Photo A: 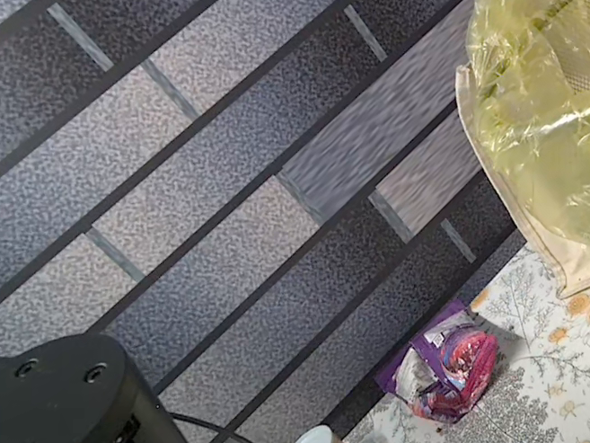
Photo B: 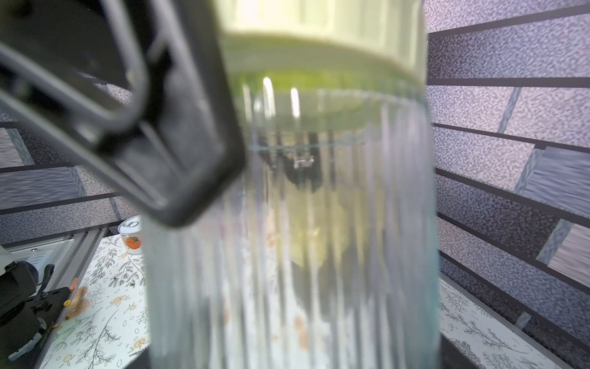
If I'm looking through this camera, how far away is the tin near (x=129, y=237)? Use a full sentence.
In camera coordinates, the tin near (x=129, y=237) has a depth of 19.2 inches.
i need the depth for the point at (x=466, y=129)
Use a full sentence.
The point at (x=466, y=129) has a depth from the camera of 16.8 inches.
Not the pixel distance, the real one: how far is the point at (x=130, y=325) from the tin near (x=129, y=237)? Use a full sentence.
Measured in 3D, the distance from the point at (x=130, y=325) to the tin near (x=129, y=237) is 7.8 inches.
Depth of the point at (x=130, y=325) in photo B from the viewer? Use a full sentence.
The range from the camera to the point at (x=130, y=325) in photo B is 14.3 inches.
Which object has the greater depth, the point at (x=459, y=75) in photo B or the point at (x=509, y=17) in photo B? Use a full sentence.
Of the point at (x=459, y=75) in photo B and the point at (x=509, y=17) in photo B, the more remote from the camera is the point at (x=459, y=75) in photo B.
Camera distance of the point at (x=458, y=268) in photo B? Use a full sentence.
The point at (x=458, y=268) in photo B has a depth from the camera of 18.8 inches.
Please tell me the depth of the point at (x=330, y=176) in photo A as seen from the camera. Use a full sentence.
The z-distance from the camera to the point at (x=330, y=176) in photo A is 28.9 inches.
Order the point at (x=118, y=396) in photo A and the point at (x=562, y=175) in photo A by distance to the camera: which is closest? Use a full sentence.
Weighing the point at (x=118, y=396) in photo A against the point at (x=562, y=175) in photo A for camera distance, the nearer is the point at (x=118, y=396) in photo A.
